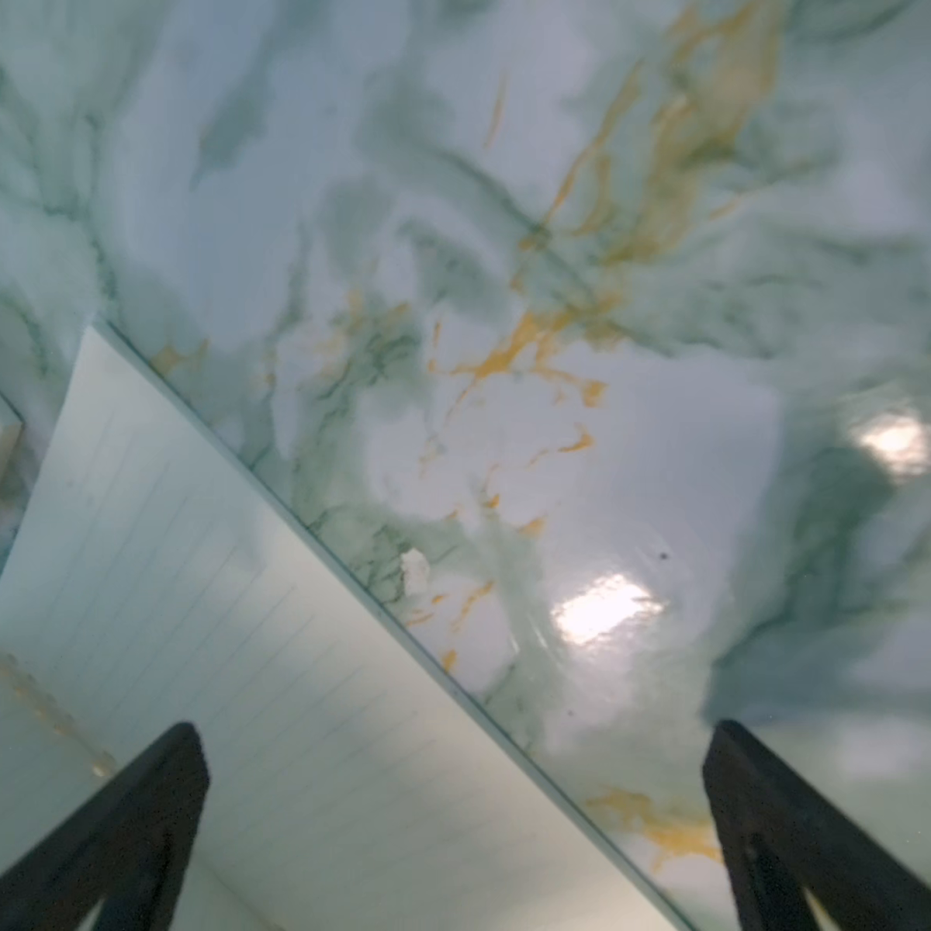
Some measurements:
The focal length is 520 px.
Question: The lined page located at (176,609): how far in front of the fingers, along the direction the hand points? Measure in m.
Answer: 0.044 m

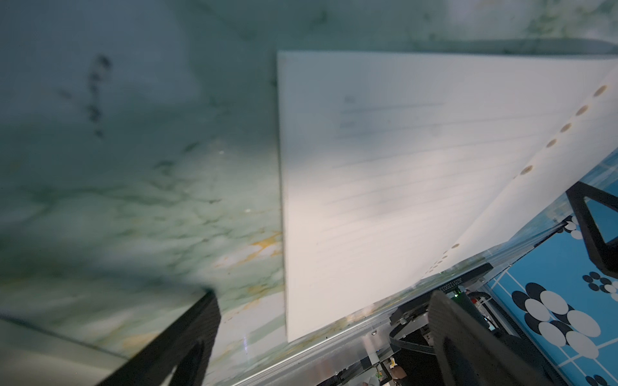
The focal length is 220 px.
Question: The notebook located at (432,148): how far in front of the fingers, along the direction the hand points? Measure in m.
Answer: 0.016 m

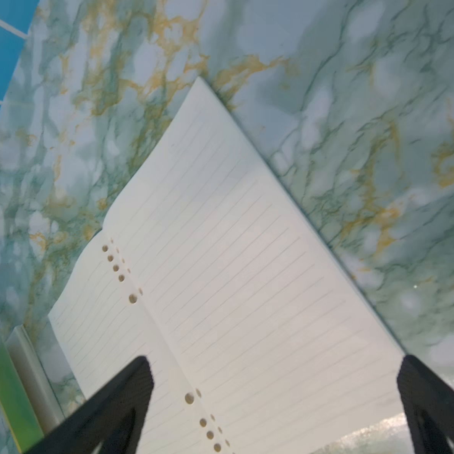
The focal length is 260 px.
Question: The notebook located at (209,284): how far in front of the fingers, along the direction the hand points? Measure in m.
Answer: 0.078 m

